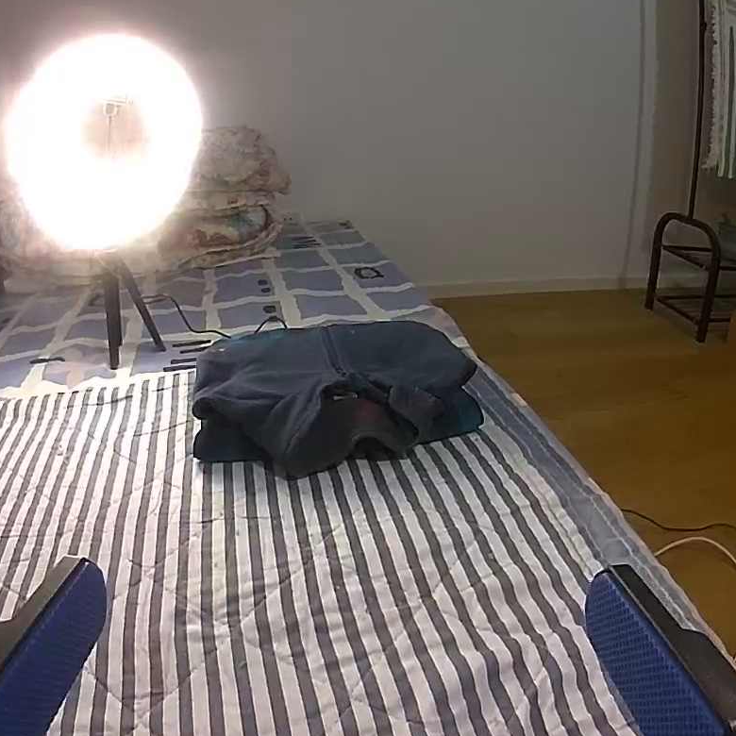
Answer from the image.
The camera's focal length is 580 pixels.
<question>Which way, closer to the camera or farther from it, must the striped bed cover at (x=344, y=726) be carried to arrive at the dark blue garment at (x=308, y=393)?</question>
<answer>farther</answer>
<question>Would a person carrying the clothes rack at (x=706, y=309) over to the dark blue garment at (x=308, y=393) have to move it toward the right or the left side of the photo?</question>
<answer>left</answer>
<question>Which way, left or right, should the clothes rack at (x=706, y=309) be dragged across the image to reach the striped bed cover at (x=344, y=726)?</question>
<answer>left</answer>
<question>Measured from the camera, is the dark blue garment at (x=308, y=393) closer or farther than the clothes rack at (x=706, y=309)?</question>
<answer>closer</answer>
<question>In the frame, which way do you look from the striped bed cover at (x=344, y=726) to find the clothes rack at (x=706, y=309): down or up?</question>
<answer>up</answer>
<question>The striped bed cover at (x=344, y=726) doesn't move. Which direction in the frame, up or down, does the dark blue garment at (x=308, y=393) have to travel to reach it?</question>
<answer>down</answer>
